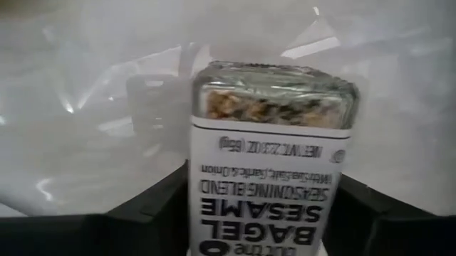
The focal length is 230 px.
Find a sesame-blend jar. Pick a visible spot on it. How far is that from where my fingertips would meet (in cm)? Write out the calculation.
Where the fingertips would meet: pixel (254, 168), depth: about 10.9 cm
Sesame-blend jar: pixel (271, 156), depth: about 6.7 cm
Forward = object depth - fingertip depth = 6.7 - 10.9 = -4.2 cm
Right of the fingertips: about 0.1 cm
Down from the fingertips: about -1.1 cm
Straight-line distance = sqrt(forward^2 + right^2 + down^2) = sqrt((-4.2)^2 + 0.1^2 + (-1.1)^2) = 4.3 cm
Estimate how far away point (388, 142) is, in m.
0.107
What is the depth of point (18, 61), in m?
0.092
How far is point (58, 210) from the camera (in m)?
0.119
